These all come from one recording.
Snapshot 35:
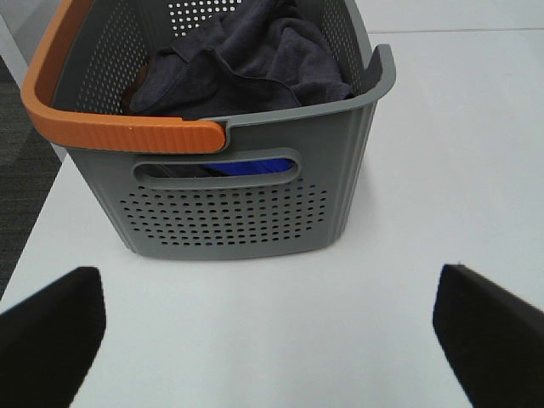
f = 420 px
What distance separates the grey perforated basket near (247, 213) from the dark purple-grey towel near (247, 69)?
It's about 22.1 centimetres.
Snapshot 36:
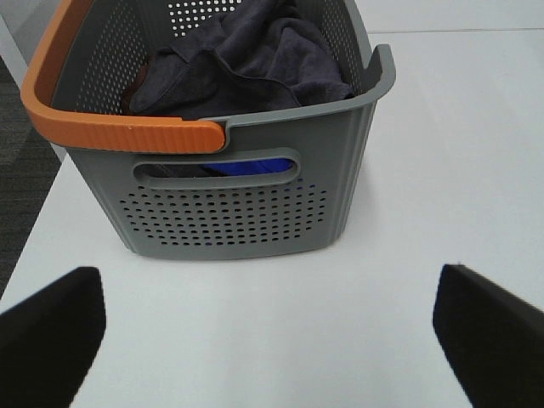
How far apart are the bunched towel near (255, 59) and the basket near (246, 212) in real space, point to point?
About 23.9 centimetres.
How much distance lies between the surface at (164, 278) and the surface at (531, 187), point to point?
It's about 40.9 centimetres.
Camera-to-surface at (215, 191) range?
Approximately 32.6 centimetres.
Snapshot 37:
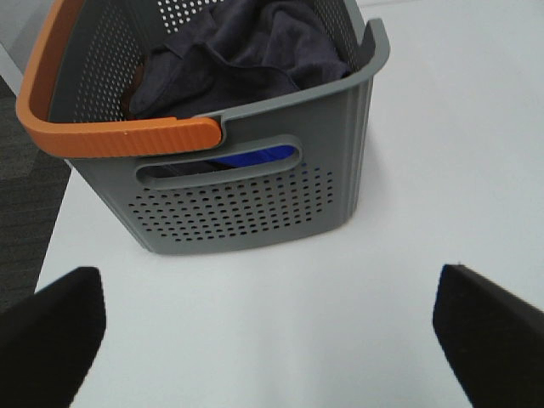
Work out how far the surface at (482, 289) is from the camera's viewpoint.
Close to 10.1 centimetres.
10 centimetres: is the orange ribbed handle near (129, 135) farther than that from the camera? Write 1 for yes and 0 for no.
1
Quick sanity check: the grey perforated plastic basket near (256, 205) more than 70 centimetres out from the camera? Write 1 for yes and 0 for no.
0
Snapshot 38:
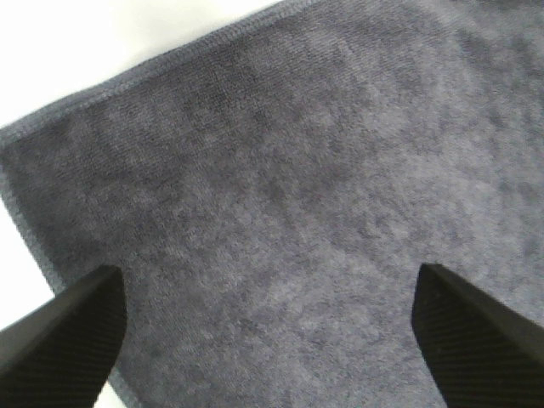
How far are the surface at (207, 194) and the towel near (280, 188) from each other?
It's about 3.5 centimetres.
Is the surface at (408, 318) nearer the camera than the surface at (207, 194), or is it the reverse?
The closer one is the surface at (207, 194).
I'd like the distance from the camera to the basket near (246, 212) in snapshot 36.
Somewhere near 35.1 centimetres.
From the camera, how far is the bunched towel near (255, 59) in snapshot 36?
Estimated at 51.2 centimetres.
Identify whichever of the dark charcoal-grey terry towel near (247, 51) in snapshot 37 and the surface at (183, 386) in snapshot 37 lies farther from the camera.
The dark charcoal-grey terry towel near (247, 51) in snapshot 37 is the farther one.
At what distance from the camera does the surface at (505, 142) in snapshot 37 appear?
I'd say 46.7 centimetres.
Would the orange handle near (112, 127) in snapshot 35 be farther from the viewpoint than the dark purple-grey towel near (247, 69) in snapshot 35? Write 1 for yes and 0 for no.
0
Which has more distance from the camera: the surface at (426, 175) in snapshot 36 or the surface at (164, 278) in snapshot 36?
The more distant is the surface at (426, 175) in snapshot 36.
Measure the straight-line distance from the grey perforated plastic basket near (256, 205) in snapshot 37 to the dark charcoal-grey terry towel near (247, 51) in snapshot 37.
It's about 22.8 centimetres.
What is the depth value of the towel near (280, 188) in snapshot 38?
Maybe 19.9 centimetres.
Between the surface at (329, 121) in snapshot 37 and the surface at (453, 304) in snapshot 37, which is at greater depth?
The surface at (329, 121) in snapshot 37 is deeper.
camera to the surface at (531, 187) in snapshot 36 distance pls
The surface at (531, 187) in snapshot 36 sits about 47.4 centimetres away.
